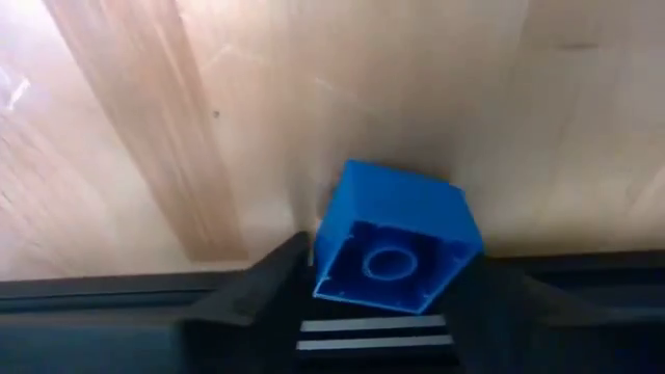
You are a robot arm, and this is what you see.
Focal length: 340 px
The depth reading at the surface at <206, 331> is 4.4 cm.
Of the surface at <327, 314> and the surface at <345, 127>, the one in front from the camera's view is the surface at <345, 127>.
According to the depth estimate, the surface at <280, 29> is 6.9 cm from the camera.
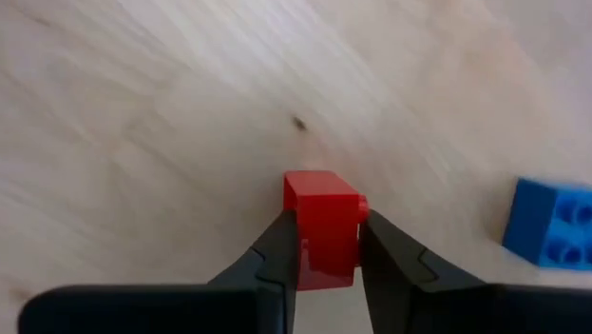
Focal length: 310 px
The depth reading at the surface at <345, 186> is 10.0 cm.
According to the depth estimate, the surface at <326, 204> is 8.9 cm from the camera.
